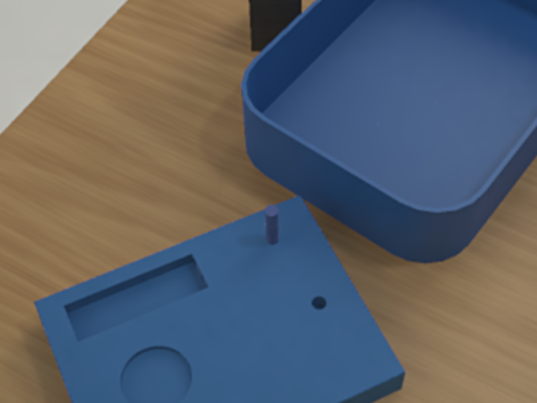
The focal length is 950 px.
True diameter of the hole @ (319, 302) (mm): 7
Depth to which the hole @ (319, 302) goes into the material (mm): 8
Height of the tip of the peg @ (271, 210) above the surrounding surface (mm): 26
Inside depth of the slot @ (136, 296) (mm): 8
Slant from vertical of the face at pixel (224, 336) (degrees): 90
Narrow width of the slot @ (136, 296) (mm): 21
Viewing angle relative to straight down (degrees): 34
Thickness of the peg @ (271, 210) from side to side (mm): 6
